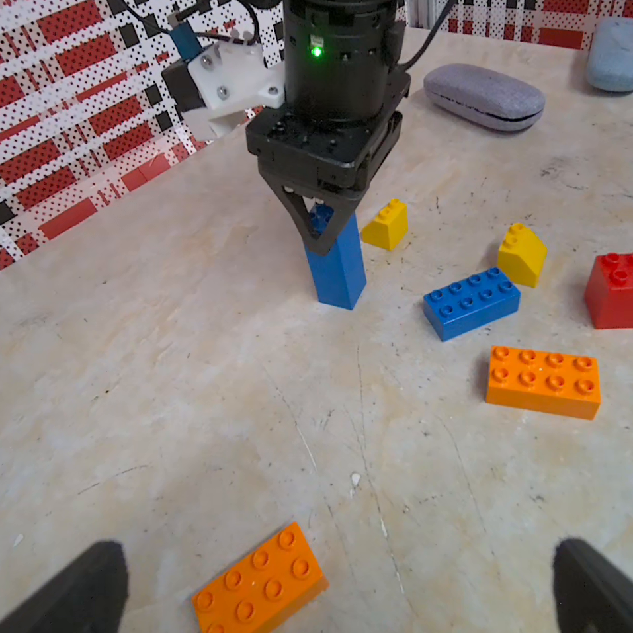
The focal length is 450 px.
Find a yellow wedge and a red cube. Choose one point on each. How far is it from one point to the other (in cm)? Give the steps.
Yellow wedge: at (385, 225), depth ≈ 39.0 cm
Red cube: at (622, 290), depth ≈ 29.1 cm
Offset across the image ≈ 15.3 cm
Depth offset = 39.0 - 29.1 = 9.9 cm
Distance = sqrt(offset across the image^2 + depth offset^2) = sqrt(15.3^2 + 9.9^2) = 18.2 cm
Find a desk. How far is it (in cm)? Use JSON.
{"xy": [106, 399], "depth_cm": 34.9}
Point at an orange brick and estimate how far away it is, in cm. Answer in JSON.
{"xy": [258, 591], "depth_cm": 22.6}
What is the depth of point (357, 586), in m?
0.238
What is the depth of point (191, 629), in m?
0.238
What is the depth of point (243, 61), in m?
0.268
